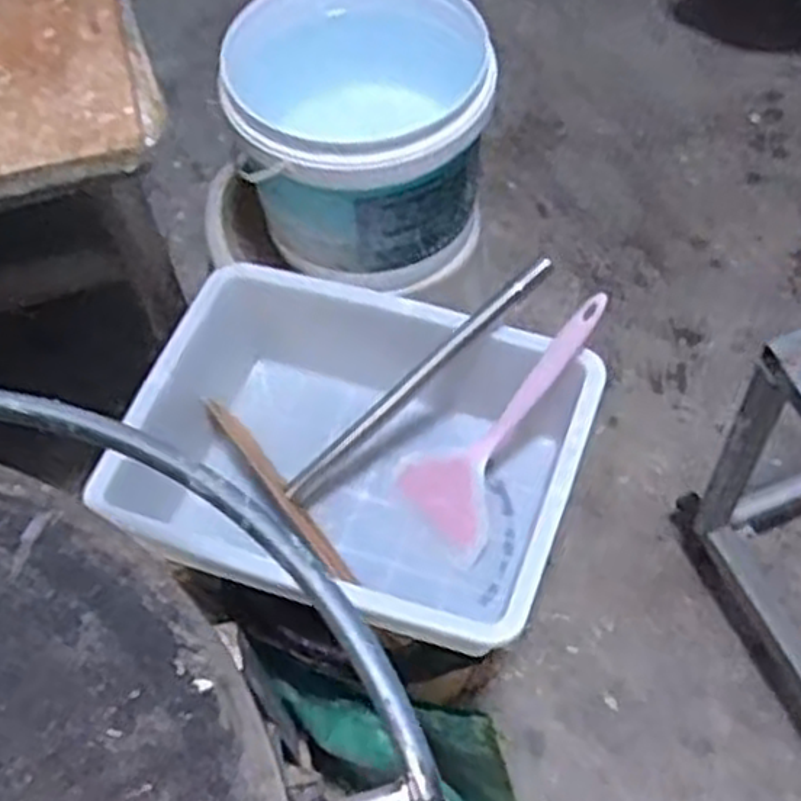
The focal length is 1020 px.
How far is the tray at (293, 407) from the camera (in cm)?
87.5
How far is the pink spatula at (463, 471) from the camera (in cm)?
83.4
